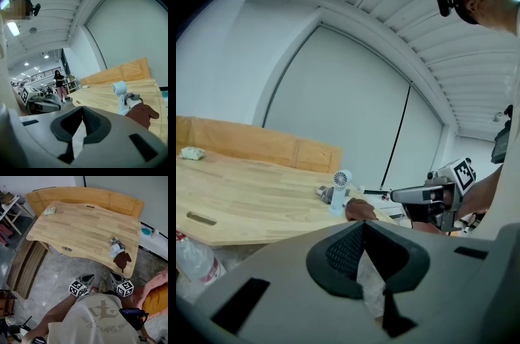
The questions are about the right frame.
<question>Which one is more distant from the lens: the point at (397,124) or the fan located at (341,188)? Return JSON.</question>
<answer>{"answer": "point at (397,124)"}</answer>
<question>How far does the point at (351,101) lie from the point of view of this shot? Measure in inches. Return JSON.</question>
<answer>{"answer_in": 43}</answer>
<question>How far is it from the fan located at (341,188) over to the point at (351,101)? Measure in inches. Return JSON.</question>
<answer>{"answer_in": 46}</answer>
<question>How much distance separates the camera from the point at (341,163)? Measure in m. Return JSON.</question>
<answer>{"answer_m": 1.27}</answer>
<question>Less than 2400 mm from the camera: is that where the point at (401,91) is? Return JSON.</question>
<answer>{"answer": true}</answer>
